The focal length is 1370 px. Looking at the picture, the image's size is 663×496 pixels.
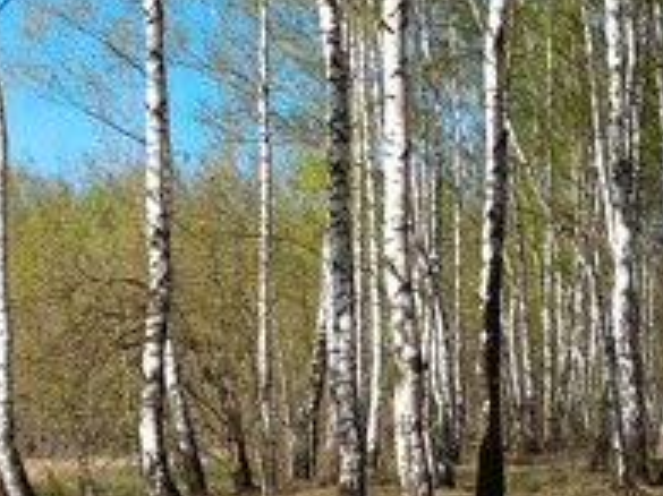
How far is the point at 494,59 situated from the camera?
1053cm

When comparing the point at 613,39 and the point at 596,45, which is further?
the point at 596,45

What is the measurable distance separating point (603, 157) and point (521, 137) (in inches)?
170

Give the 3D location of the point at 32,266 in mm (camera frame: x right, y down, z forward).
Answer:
(-6304, 353, 31414)

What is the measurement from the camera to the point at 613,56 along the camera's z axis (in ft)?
50.2

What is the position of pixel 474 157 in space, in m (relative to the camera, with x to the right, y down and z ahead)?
(2.80, -1.77, 27.01)

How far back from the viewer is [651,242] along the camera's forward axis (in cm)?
2324

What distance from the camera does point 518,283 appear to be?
2572 centimetres

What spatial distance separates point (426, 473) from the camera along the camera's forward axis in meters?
11.0

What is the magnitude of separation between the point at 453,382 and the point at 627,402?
7.86m

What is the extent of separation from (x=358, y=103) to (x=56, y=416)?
24.0 feet

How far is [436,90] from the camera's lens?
23.5 meters

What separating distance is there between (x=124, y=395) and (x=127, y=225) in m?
19.7

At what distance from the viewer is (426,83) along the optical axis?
22244 mm

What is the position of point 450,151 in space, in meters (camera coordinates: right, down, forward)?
(2.21, -1.80, 25.54)

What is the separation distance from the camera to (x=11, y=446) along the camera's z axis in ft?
48.4

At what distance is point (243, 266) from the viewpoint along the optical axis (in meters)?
28.1

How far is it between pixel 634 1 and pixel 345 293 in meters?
5.97

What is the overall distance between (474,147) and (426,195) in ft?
10.8
